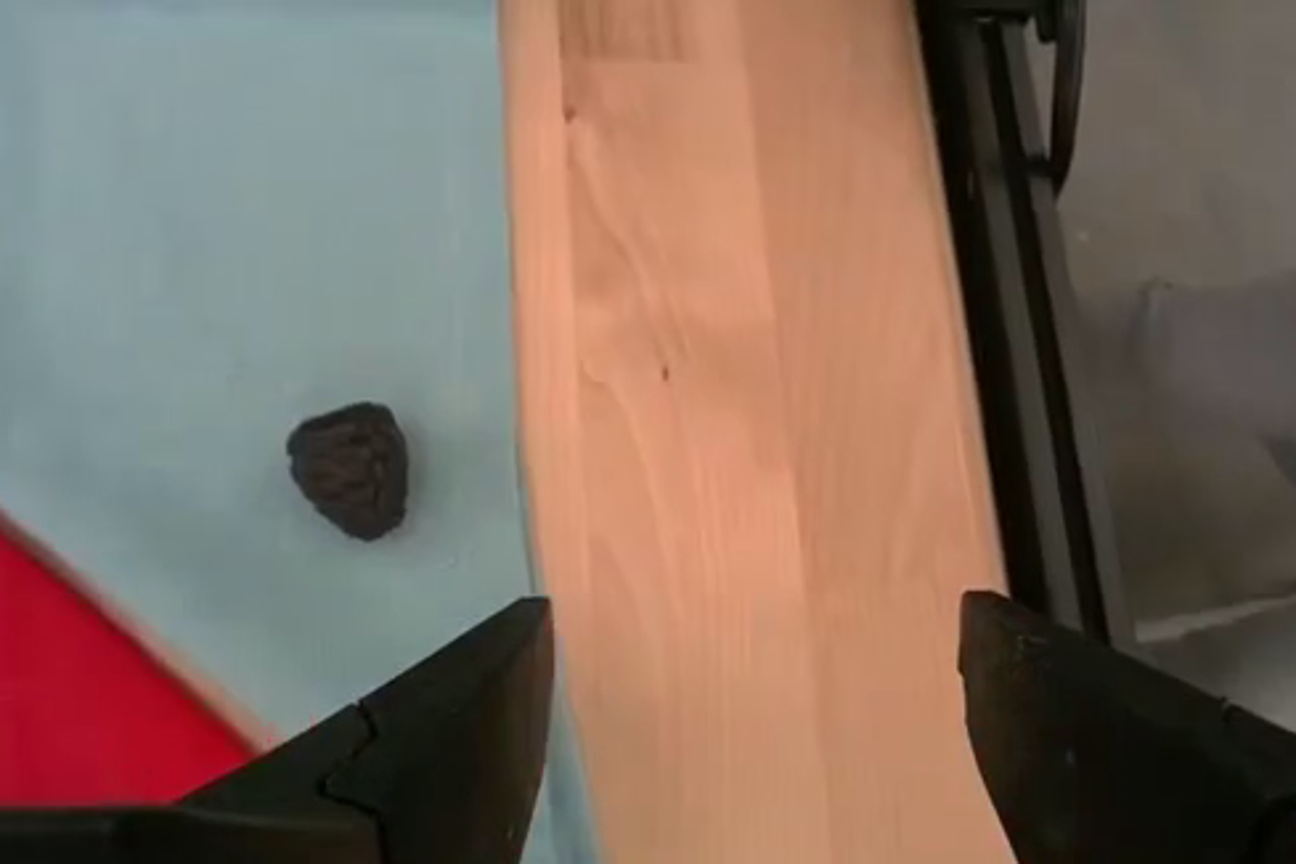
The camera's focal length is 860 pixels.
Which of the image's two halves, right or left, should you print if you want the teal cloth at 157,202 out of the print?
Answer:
right
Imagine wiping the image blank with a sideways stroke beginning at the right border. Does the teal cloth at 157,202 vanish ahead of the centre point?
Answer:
no
